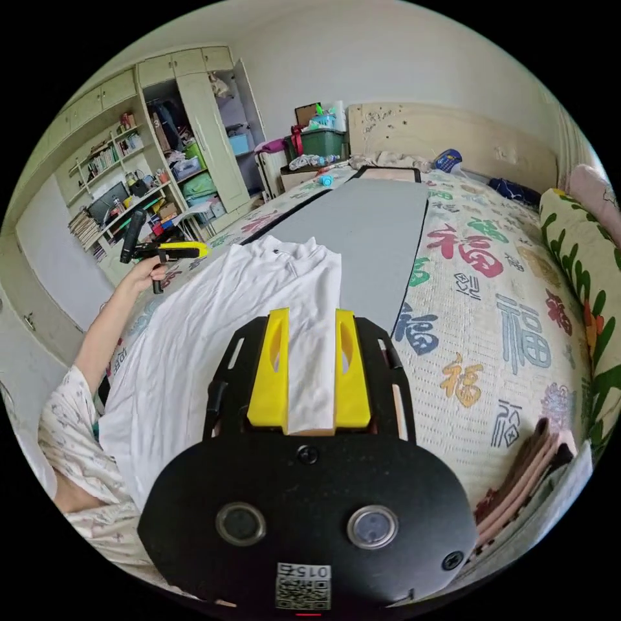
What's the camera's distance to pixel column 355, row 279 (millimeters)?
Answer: 415 millimeters
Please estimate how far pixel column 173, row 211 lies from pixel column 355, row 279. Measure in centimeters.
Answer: 301.1 centimeters
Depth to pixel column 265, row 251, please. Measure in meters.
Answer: 0.548 meters
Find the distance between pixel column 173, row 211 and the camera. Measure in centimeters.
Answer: 199.8 centimeters
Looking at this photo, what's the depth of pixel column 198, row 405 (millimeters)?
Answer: 278 millimeters
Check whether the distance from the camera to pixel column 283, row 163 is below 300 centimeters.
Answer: Yes
